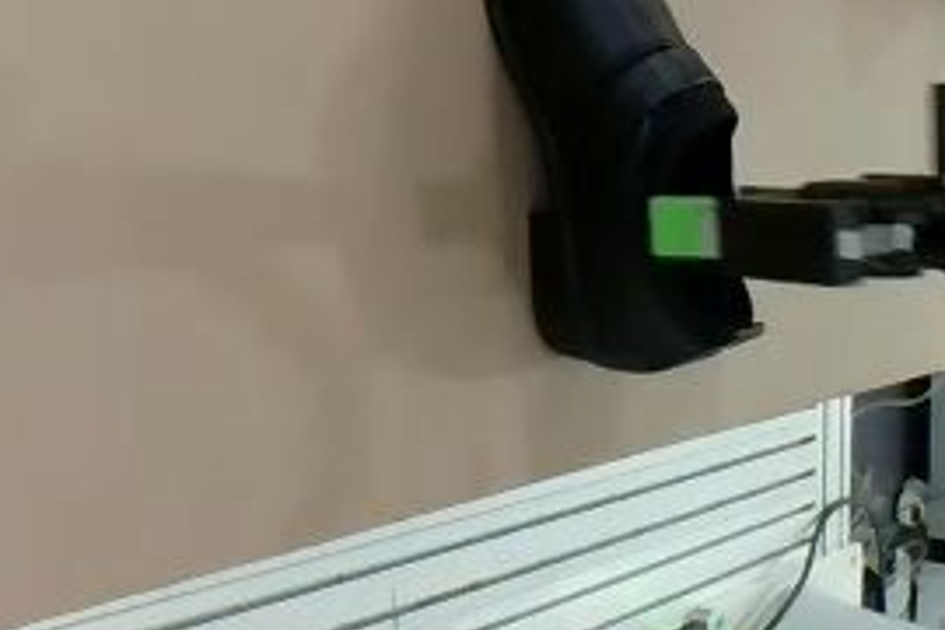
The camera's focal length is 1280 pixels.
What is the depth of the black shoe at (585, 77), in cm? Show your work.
Actual size: about 8.2 cm
Edges: (520, 88), (700, 59)
Size in the image = sqrt((700 - 520)^2 + (88 - 59)^2) = 182 px
Distance from the camera = focal length * actual size / size in the image = 1280 * 8.2 / 182 = 57.7 cm
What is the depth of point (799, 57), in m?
0.76
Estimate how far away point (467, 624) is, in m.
0.79
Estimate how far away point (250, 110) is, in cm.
46.3
